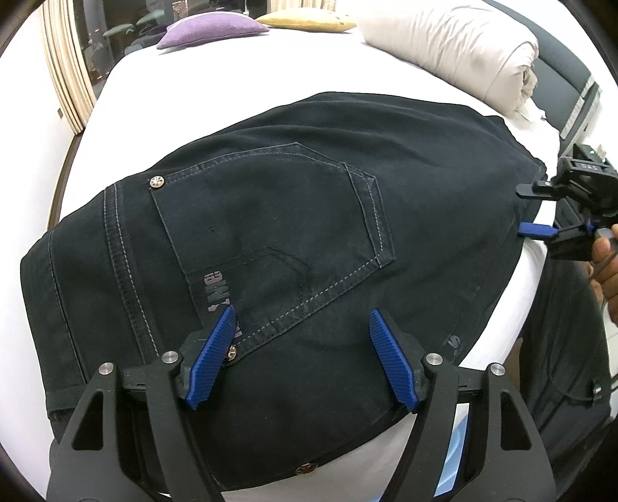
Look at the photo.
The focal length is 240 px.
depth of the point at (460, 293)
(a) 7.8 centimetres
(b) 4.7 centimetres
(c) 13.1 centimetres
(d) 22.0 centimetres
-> c
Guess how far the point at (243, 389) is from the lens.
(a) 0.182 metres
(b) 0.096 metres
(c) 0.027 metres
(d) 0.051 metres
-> b
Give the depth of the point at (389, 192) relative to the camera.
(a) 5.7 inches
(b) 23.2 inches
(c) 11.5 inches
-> a
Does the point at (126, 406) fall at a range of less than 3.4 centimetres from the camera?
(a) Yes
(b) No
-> b
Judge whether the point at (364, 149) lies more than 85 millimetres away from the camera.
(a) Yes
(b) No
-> a
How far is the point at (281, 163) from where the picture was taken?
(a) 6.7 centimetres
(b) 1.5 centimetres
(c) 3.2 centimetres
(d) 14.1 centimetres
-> d
